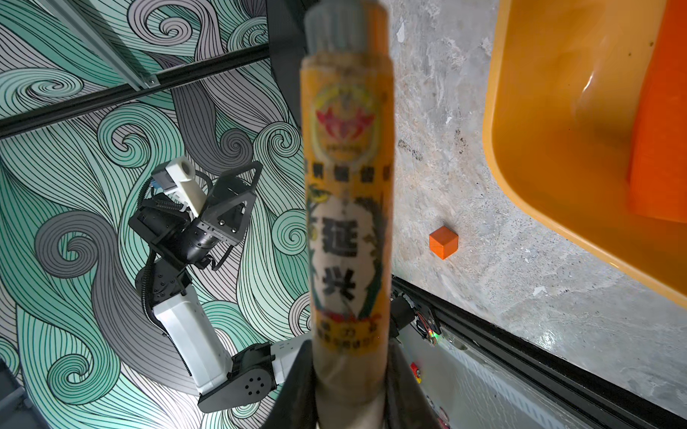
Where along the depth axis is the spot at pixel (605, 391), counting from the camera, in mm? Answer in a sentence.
The camera is separated from the spot at pixel (605, 391) by 252 mm.
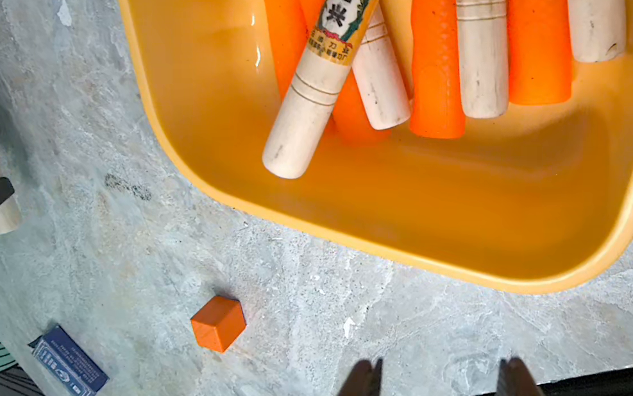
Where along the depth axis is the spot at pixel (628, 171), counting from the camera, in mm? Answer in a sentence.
The camera is separated from the spot at pixel (628, 171) by 137 mm.
